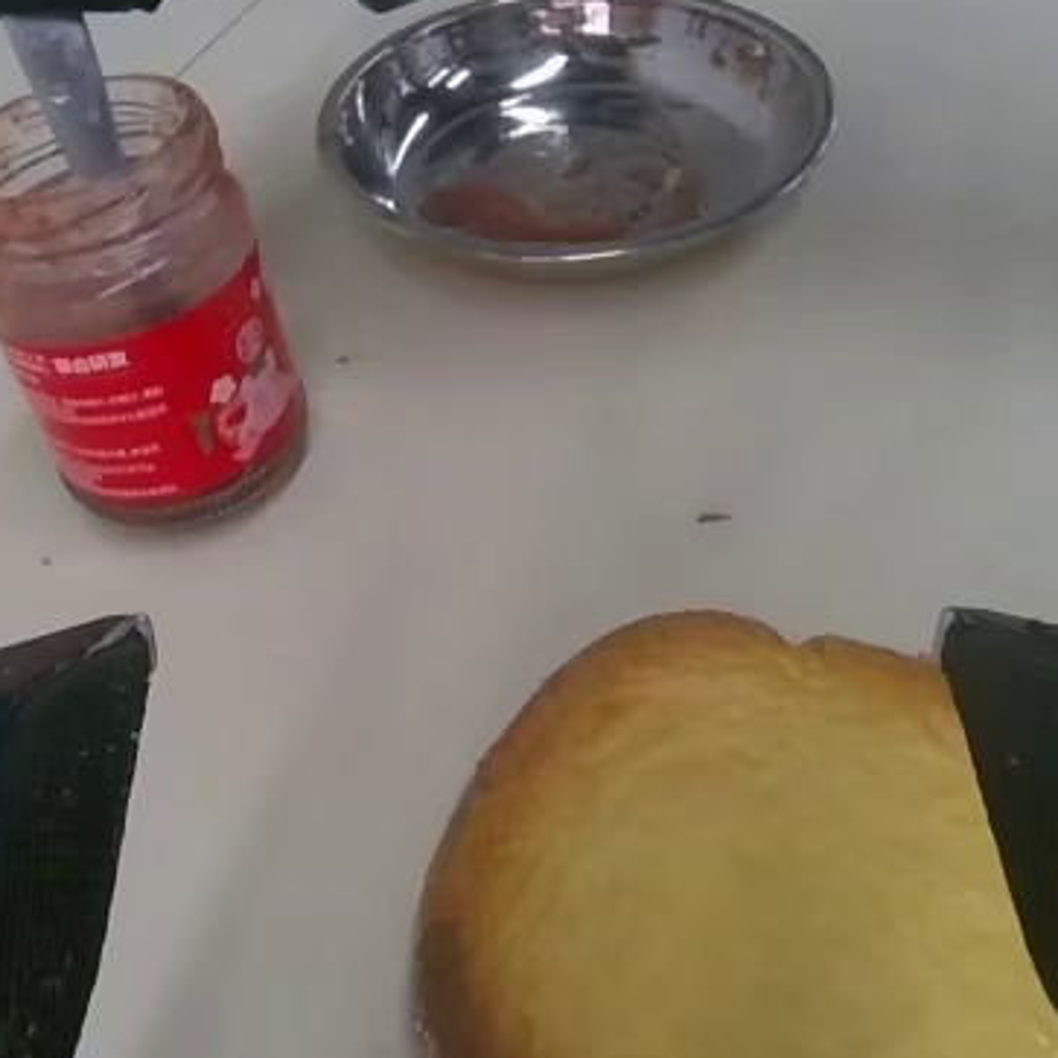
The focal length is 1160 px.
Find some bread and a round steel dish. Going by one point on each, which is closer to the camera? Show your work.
Bread: pixel (727, 986), depth ≈ 15.7 cm
Round steel dish: pixel (604, 126), depth ≈ 34.0 cm
Depths: 15.7 < 34.0
Closer to the camera: bread
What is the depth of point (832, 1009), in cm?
15.4
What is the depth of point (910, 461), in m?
0.244
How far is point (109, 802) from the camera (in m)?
0.091
